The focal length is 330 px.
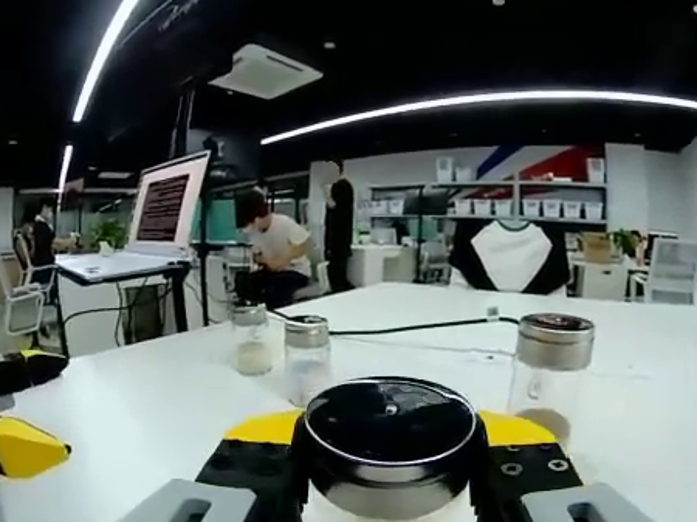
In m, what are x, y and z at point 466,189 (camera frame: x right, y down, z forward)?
(1.844, -1.139, 4.829)

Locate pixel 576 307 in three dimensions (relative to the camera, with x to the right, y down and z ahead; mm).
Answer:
(594, 122, 699)

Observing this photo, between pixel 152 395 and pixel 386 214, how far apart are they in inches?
217.22

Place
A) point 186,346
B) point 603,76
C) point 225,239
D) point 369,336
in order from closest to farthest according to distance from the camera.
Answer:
point 186,346
point 369,336
point 225,239
point 603,76

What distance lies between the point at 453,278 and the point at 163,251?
960 millimetres

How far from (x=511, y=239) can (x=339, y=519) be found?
1.191 m

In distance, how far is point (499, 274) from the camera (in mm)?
1106

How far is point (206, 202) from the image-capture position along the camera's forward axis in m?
1.709

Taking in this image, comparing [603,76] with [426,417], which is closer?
[426,417]

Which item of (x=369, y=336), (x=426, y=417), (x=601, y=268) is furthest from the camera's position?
(x=601, y=268)

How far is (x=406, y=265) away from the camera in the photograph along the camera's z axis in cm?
419.7

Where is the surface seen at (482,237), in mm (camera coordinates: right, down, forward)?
(511, -92, 1179)

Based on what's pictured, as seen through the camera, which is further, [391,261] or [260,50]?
[391,261]

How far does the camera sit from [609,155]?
11.048ft

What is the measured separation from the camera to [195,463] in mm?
203

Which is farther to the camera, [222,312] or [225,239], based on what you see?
[222,312]

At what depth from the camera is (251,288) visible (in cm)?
236.6

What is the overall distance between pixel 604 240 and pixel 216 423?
284.9cm

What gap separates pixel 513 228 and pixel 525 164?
388.8 cm

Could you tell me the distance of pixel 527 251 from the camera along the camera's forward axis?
1094 millimetres

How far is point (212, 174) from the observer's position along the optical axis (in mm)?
1813

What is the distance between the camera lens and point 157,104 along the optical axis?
24.35 inches

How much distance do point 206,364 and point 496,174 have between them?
5.005 metres
